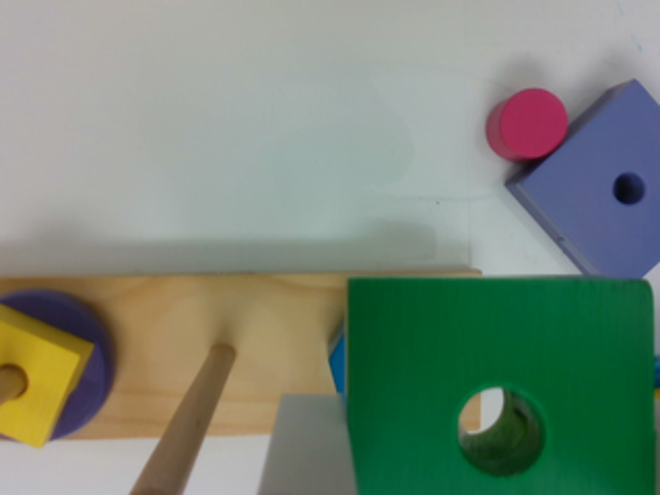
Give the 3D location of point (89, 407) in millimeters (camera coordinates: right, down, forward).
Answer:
(-119, 80, 316)

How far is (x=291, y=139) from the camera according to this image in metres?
0.338

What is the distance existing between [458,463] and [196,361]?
241 mm

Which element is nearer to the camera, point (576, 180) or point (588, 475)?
point (588, 475)

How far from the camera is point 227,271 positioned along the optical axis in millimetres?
342

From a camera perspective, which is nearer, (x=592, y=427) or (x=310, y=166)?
(x=592, y=427)

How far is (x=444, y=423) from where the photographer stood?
0.108 m

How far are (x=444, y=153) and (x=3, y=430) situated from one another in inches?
10.02

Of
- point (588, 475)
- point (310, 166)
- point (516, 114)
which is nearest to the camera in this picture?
point (588, 475)

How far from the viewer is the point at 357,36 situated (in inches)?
13.17

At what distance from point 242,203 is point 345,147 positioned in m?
0.063

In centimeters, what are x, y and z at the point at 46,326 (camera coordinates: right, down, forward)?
(-13.4, 3.8, 30.1)

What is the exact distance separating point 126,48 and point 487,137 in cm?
19.5

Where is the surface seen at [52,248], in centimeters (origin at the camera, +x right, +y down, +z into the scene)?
(-14.8, 0.1, 33.8)

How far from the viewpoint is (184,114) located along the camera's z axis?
1.098ft

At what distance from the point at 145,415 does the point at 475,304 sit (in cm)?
26.4

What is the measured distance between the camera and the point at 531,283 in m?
0.110

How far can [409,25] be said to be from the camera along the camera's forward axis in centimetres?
33.5

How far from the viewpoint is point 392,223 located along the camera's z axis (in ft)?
1.127

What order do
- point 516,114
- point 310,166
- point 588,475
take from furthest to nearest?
point 310,166 > point 516,114 > point 588,475

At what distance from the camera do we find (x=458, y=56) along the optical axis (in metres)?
0.337

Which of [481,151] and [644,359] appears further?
[481,151]

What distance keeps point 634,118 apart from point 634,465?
0.252 metres
